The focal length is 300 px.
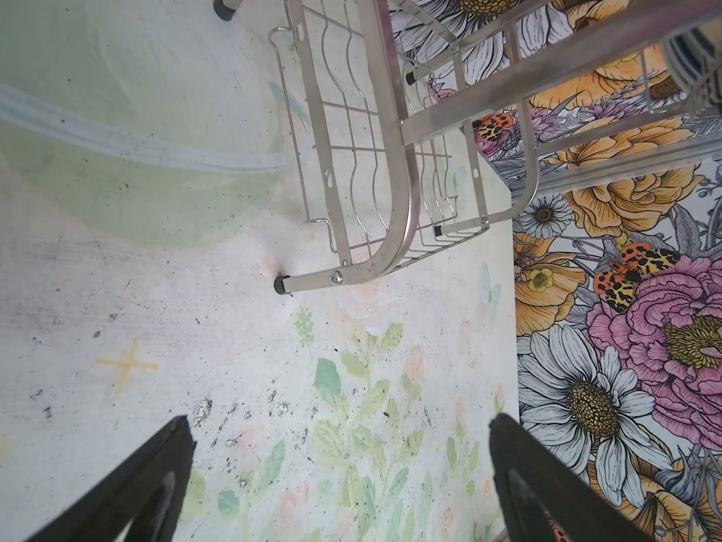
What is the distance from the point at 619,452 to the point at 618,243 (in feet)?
1.38

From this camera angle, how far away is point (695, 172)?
0.68m

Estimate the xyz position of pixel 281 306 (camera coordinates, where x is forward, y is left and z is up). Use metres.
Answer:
(0.271, 0.073, -0.029)

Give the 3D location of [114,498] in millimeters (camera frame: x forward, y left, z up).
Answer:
(61, 51, -44)

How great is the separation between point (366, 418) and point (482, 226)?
288 mm

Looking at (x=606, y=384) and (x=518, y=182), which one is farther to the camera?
(x=518, y=182)

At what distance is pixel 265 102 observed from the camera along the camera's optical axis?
274 mm

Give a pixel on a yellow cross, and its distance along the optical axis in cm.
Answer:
(127, 364), 18.3 cm

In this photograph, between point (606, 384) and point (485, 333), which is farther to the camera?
point (606, 384)

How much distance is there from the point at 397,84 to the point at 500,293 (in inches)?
24.93

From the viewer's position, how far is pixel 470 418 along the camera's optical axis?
21.31 inches

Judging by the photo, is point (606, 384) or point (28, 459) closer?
point (28, 459)

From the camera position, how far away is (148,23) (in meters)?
0.20

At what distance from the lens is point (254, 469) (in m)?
0.24

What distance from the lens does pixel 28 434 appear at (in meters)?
0.15

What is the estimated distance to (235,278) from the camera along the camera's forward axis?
9.48 inches

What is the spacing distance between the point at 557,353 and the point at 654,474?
9.67 inches

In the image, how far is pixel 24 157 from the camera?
154 millimetres
